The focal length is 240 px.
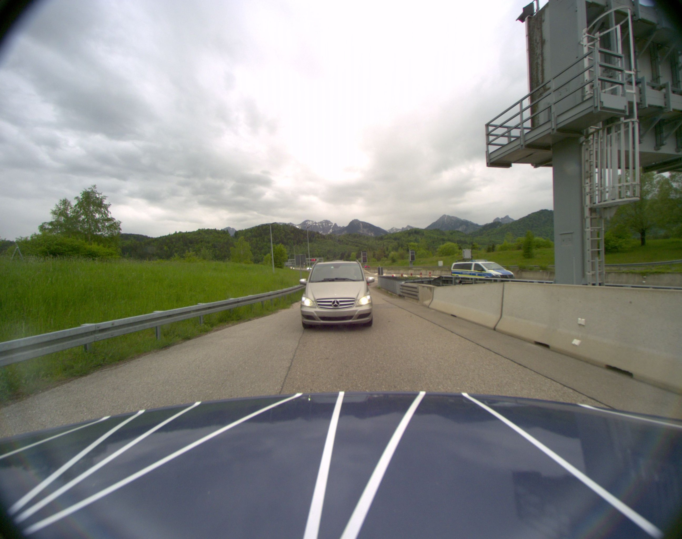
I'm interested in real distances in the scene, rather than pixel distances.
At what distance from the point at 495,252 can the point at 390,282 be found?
56.4m

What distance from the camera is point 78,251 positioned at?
641 inches

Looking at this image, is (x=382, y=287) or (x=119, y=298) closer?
(x=119, y=298)

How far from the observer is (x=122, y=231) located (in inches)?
1272

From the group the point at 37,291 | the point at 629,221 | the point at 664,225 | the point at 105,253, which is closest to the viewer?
the point at 37,291

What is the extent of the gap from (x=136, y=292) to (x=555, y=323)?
12.0 m

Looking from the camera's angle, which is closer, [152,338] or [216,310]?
[152,338]

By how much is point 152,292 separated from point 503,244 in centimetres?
7697

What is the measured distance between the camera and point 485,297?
6214 mm

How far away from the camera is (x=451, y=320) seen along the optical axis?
7459 millimetres

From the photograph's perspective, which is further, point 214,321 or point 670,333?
point 214,321

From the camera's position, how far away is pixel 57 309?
6.04m

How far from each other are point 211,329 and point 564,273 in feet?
33.5

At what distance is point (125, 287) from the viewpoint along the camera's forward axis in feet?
27.1

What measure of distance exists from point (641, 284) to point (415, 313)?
56.1ft

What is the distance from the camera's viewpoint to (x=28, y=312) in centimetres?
547

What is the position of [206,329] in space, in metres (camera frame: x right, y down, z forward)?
(-3.92, 1.66, 6.91)

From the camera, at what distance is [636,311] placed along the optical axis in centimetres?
318

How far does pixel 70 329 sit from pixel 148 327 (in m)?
2.53

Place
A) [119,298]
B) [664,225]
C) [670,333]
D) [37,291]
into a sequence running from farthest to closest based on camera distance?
[664,225], [119,298], [37,291], [670,333]

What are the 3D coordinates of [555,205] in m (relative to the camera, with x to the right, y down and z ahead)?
(5.92, -1.84, 6.66)

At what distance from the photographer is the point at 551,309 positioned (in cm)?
438

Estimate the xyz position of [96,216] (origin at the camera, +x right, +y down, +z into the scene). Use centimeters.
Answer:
(-3176, -714, 3092)
